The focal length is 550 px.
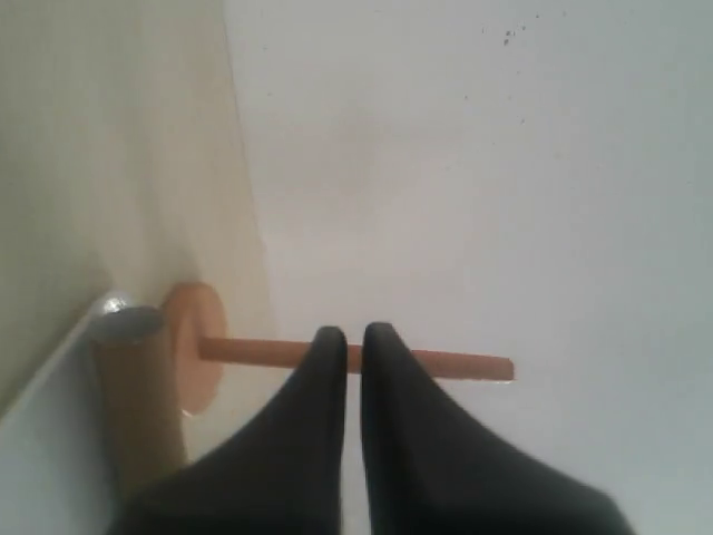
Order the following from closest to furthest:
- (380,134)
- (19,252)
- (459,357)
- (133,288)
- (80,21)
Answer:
(19,252)
(80,21)
(133,288)
(459,357)
(380,134)

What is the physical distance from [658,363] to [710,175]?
28.0 centimetres

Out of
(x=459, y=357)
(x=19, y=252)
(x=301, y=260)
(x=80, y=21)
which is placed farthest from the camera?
(x=301, y=260)

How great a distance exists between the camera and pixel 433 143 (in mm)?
650

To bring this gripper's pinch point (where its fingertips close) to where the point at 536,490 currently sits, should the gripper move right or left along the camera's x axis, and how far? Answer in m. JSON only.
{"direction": "right", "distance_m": 0.017}

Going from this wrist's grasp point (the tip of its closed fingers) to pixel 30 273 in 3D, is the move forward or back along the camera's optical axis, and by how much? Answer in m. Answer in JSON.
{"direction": "forward", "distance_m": 0.203}

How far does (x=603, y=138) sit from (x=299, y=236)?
39.2cm

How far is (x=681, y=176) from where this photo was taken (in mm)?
635

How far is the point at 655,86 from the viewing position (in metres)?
0.592

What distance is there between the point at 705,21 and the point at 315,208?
1.542ft

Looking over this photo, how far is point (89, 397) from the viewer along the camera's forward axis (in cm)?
37.3

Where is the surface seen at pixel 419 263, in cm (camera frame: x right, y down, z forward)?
(8.8, 2.8, 74.3)

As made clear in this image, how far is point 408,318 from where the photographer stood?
796 mm

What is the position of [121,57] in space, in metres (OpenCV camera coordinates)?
(-0.169, -0.135, 0.403)

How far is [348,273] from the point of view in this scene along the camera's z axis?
0.770m

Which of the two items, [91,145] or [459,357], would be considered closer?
[91,145]

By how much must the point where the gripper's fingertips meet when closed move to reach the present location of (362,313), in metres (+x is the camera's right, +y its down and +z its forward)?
(0.011, 0.073, 0.686)

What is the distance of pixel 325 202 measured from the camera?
71.0cm

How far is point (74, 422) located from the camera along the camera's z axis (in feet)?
1.178

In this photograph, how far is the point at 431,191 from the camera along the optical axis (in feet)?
2.241

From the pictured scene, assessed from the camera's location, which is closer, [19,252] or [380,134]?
[19,252]

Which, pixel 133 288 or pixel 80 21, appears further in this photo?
pixel 133 288

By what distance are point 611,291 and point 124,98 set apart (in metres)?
0.618

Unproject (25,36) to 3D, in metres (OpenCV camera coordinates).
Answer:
(-0.183, -0.115, 0.307)

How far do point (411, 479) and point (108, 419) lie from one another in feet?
1.210

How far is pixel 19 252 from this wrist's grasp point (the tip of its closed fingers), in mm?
274

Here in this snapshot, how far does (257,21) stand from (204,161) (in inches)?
6.61
